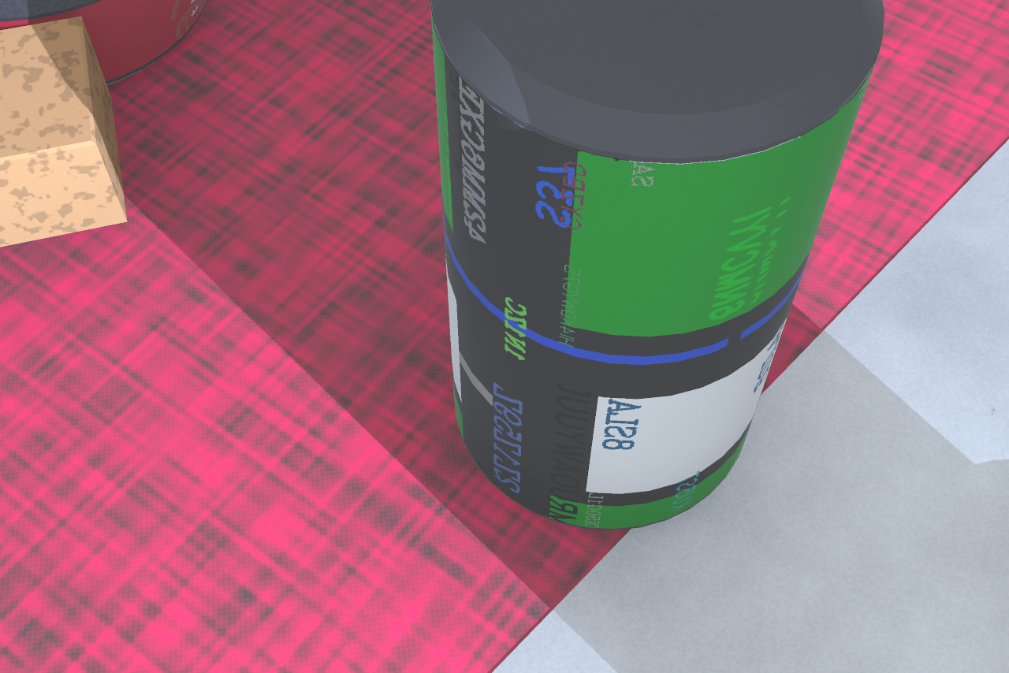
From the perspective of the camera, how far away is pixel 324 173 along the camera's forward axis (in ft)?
1.03

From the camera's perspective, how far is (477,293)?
206 millimetres

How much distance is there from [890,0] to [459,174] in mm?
217

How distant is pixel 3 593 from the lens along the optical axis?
249mm

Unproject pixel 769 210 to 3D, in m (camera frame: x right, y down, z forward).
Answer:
(0.038, -0.018, 0.173)

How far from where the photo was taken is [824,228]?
0.30 m

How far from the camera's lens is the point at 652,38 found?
0.542ft

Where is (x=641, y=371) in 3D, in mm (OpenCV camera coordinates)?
(23, 6, 201)

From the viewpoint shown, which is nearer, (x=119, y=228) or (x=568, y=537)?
(x=568, y=537)

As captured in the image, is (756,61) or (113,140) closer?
(756,61)

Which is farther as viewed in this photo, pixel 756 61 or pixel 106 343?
pixel 106 343

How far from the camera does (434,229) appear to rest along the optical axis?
0.30 m

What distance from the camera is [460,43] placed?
0.551 ft

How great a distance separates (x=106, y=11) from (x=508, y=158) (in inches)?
7.20

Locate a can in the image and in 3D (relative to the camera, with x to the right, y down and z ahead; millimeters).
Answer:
[631,230], at (18, -15, 171)

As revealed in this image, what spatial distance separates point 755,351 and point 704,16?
66 mm

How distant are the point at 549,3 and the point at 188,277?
155 mm

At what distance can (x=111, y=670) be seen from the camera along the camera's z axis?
0.24m
